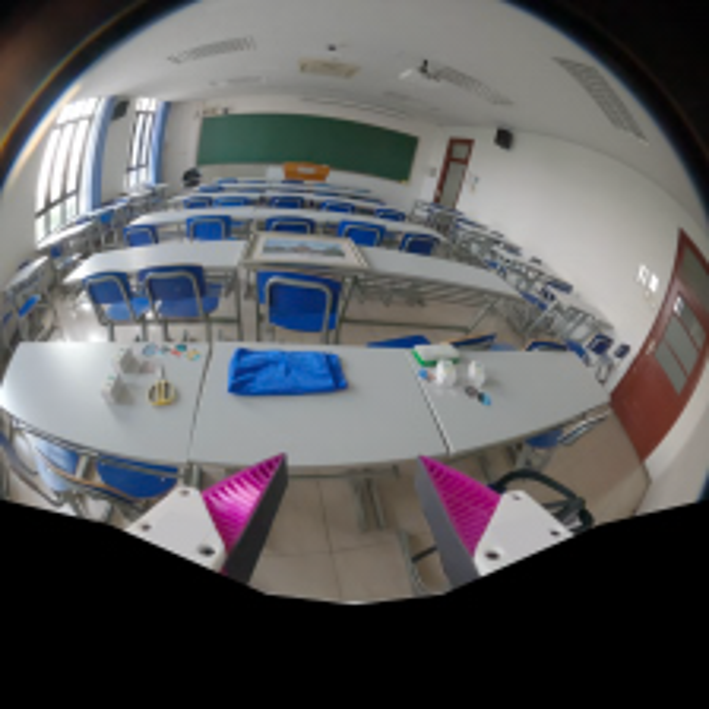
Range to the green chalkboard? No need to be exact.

Around 5169mm.

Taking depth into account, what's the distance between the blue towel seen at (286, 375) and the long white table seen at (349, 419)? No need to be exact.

Around 199mm.

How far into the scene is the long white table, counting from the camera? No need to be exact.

Around 655mm.

